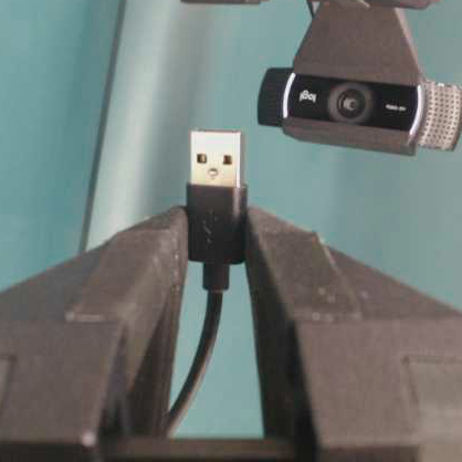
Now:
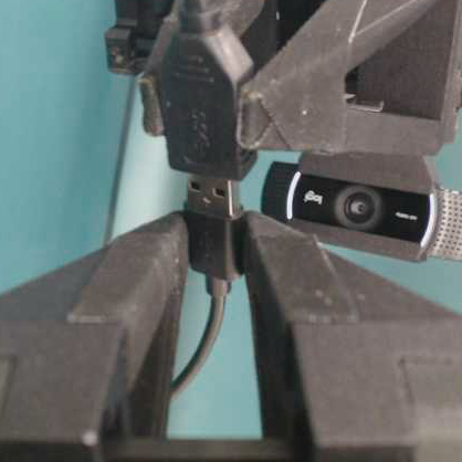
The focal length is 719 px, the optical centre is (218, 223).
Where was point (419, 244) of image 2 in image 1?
[408, 133]
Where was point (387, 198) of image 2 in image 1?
[377, 92]
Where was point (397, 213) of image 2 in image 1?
[387, 106]
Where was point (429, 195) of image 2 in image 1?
[416, 86]
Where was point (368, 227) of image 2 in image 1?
[360, 120]
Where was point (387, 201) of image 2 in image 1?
[377, 95]
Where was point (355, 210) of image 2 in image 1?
[347, 107]
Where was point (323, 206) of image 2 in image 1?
[317, 103]
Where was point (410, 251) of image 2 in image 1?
[400, 139]
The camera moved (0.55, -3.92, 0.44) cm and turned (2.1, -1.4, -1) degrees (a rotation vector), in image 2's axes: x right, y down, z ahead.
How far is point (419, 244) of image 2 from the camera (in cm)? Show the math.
Same point in image 1: (408, 133)
Lens distortion: small
Without the rotation = (408, 133) rotated by (-2.1, 1.4, 1) degrees = (427, 163)
Disparity in y = 163 - 244 = -81 px
Pixels from centre = 163 - 223 = -60 px
Depth = (focal length * move down - pixels from centre * move ahead) / disparity = (719 * (-3.92) - (-60) * 0.44) / (-81) = (-2818.48 - (-26.4)) / (-81) = -2792.08 / (-81) = 34.5 cm
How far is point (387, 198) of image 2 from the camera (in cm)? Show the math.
Same point in image 1: (377, 92)
Lens distortion: small
Without the rotation = (377, 92) rotated by (-2.1, 1.4, 1) degrees = (397, 121)
Disparity in y = 121 - 198 = -77 px
Pixels from centre = 121 - 223 = -102 px
Depth = (focal length * move down - pixels from centre * move ahead) / disparity = (719 * (-3.92) - (-102) * 0.44) / (-77) = (-2818.48 - (-44.88)) / (-77) = -2773.6 / (-77) = 36.0 cm
